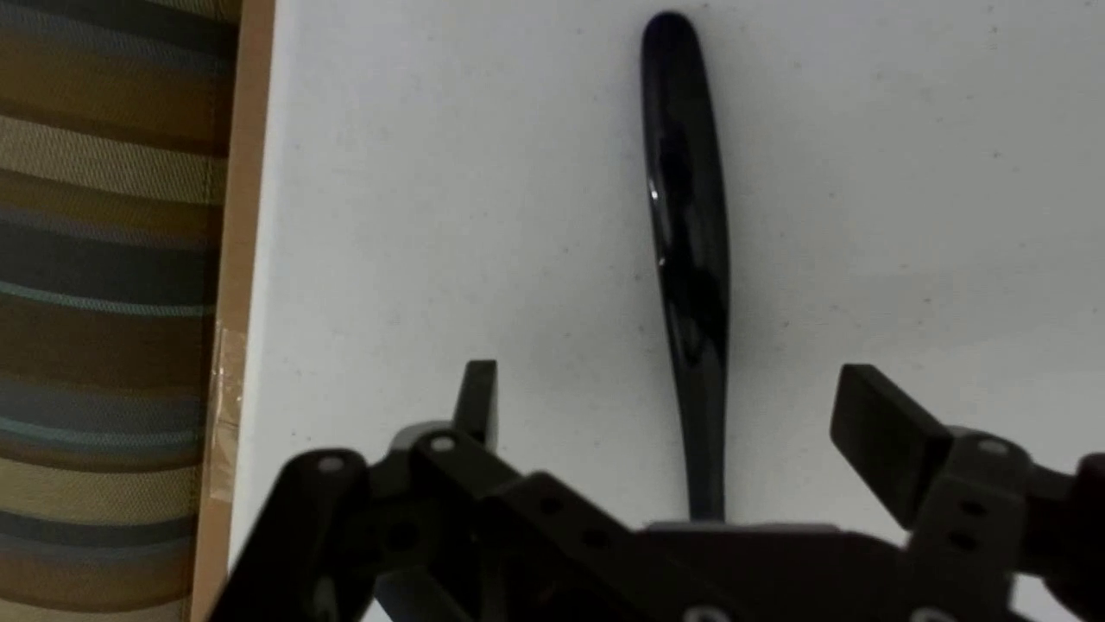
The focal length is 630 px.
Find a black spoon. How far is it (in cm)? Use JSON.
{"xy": [680, 136], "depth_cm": 15.3}
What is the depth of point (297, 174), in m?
0.163
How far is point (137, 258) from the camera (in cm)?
23.2
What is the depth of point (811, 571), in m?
0.087
